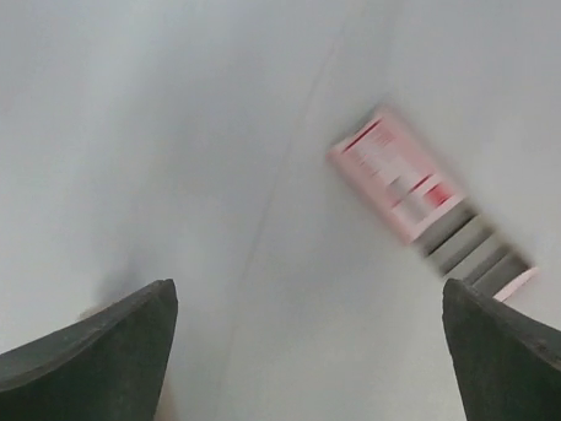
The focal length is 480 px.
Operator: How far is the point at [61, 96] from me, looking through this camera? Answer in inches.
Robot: 11.9 in.
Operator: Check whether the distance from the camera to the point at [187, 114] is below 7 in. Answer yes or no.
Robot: No.
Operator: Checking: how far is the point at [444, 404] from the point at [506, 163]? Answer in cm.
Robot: 13.6 cm.
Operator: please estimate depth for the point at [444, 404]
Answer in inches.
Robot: 9.6 in.
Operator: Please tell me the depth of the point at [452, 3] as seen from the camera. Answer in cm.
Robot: 28.1 cm.
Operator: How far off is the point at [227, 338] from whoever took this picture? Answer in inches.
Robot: 10.4 in.
